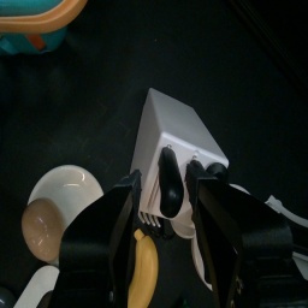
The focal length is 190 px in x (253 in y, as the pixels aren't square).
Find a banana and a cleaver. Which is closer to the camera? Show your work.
Banana: at (143, 271), depth ~ 25.1 cm
Cleaver: at (171, 188), depth ~ 13.0 cm
Compare the depths: 13.0 < 25.1
Closer to the camera: cleaver
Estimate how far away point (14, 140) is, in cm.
24.8
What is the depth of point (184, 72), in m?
0.324
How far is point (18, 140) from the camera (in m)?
0.249
